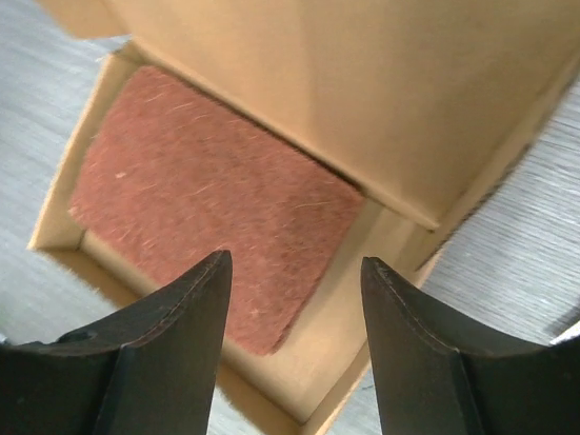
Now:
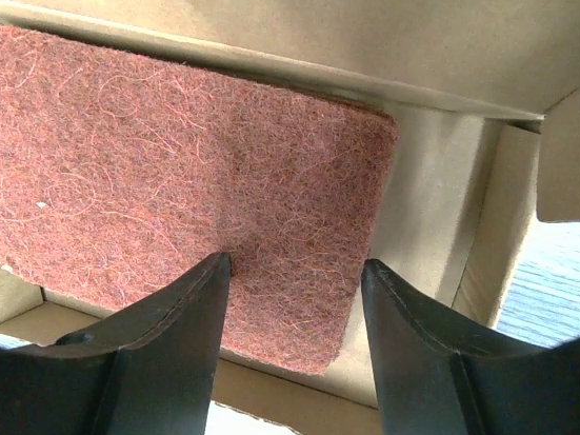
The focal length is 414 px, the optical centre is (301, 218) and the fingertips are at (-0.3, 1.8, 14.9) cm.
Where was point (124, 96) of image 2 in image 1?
[207, 127]
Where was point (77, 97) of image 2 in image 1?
[178, 118]
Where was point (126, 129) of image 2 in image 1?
[199, 146]
